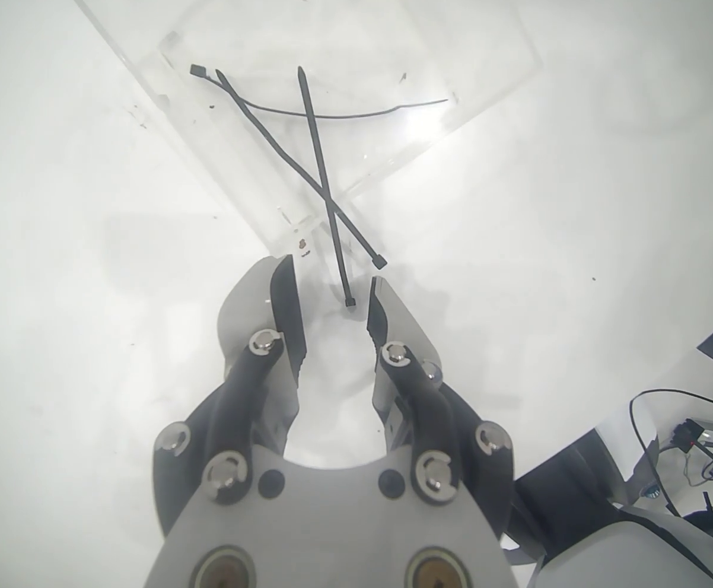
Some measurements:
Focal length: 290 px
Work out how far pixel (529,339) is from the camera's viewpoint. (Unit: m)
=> 0.157 m
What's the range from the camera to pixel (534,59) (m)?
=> 0.112 m
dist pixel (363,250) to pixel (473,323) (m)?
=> 0.070 m
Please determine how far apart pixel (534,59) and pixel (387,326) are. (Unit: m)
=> 0.126 m
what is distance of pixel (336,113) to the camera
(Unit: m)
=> 0.112 m
